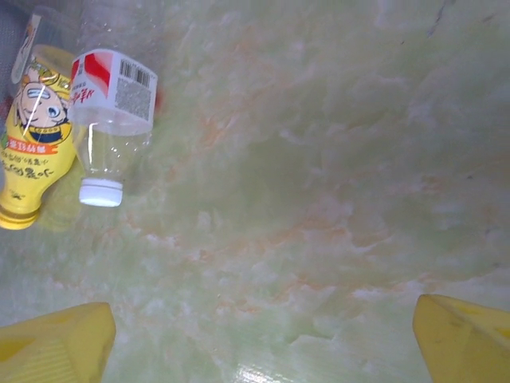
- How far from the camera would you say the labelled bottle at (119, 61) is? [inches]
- 9.7 inches
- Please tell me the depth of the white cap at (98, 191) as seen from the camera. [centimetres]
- 24.5 centimetres
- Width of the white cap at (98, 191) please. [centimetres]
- 2.3 centimetres
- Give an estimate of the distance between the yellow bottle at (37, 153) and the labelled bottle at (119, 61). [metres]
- 0.136 metres
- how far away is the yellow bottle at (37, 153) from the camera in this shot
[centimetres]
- 30.2 centimetres
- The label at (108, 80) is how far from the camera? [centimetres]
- 24.0 centimetres
